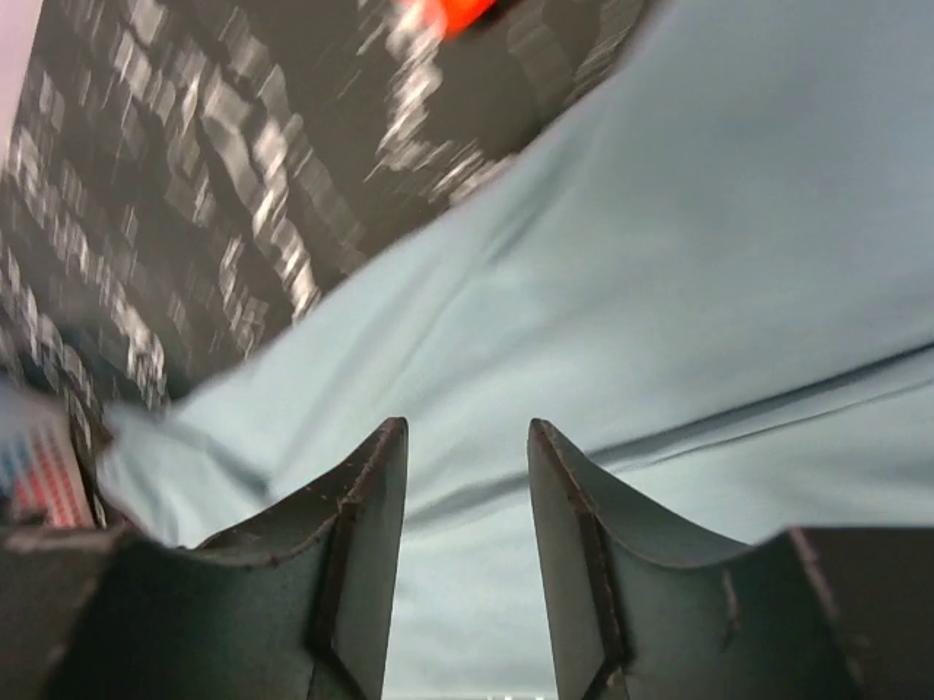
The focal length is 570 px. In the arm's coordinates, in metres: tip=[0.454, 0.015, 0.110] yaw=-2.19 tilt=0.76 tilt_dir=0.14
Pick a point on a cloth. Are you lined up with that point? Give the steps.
Cloth: pixel (692, 280)
Going straight down, the gripper lands at: (601, 337)
Error right in the picture ≈ 0.032 m
Error up in the picture ≈ 0.026 m
Picture right, in the arm's axes = (cos(yaw), sin(yaw)) = (cos(-2.19), sin(-2.19)) = (-0.580, -0.814)
Picture up, in the arm's axes = (-sin(yaw), cos(yaw)) = (0.814, -0.580)
Move = error right · picture right + error up · picture up = 0.032 · (-0.580, -0.814) + 0.026 · (0.814, -0.580) = (0.003, -0.041) m
Goal = tip + move = (0.454, 0.015) + (0.003, -0.041) = (0.457, -0.026) m
Length of the move = √(0.003² + (-0.041)²) = 0.041 m
Lined up (within 0.02 m)? 0.041 ≥ 0.02, so no
